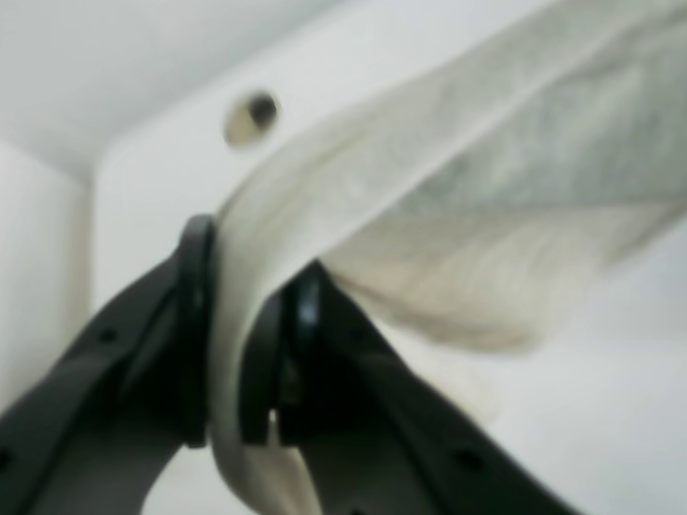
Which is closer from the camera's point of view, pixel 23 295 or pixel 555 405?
pixel 555 405

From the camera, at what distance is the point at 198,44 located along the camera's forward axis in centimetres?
58.8

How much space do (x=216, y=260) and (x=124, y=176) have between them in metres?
0.64

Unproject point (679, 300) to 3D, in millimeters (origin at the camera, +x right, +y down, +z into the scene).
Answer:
(181, 25, 337)

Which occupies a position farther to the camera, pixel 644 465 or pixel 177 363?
pixel 644 465

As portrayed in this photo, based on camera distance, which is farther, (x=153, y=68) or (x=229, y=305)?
(x=153, y=68)

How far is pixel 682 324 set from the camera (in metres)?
0.33

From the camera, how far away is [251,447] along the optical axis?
98 millimetres

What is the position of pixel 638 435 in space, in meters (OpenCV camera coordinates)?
(0.156, 0.097, 0.322)

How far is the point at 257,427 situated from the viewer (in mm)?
96

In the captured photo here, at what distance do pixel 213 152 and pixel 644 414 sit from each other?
45.6 cm

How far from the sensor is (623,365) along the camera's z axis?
0.34 meters

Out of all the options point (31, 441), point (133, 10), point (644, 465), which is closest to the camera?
point (31, 441)

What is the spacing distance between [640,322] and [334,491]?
304 millimetres

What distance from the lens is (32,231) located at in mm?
650

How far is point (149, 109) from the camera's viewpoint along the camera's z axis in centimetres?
65.2

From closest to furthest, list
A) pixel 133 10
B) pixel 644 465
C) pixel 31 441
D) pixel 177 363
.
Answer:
pixel 31 441 → pixel 177 363 → pixel 644 465 → pixel 133 10

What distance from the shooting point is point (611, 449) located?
12.80 inches

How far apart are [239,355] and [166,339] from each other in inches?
0.54

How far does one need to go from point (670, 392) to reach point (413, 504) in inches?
12.19

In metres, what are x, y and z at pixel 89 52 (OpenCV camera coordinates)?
(-0.278, -0.226, 0.561)

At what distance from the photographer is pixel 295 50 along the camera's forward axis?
23.04 inches
